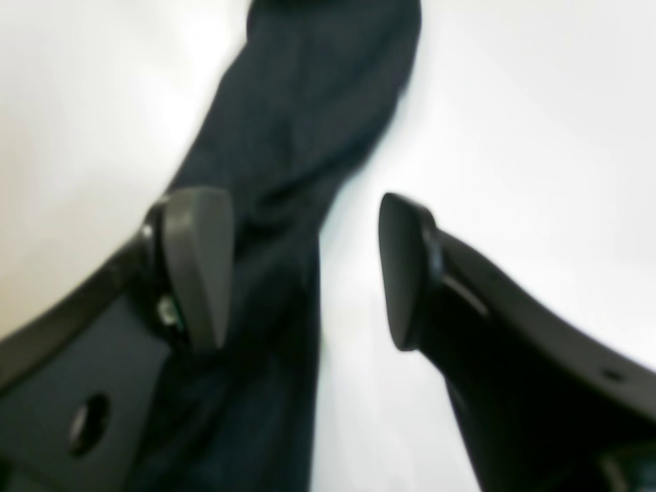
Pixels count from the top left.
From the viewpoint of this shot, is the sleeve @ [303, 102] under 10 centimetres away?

nope

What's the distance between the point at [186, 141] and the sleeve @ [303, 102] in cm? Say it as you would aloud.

seven centimetres

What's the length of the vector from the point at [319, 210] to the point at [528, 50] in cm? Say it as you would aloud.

thirteen centimetres

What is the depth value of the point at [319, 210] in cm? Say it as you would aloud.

seventeen centimetres

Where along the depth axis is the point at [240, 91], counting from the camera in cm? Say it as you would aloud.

seventeen centimetres

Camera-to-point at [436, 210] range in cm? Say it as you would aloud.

eighteen centimetres

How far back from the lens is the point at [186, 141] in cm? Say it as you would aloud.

nineteen centimetres

